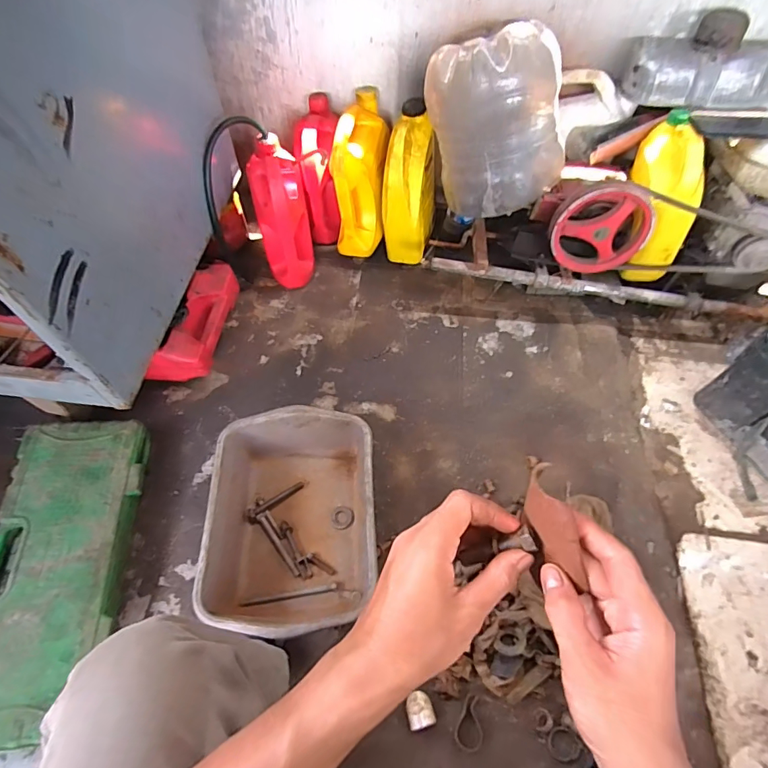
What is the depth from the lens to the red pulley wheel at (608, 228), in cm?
90.2
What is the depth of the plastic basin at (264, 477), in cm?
76.0
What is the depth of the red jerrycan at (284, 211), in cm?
104.2
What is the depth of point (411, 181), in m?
1.03
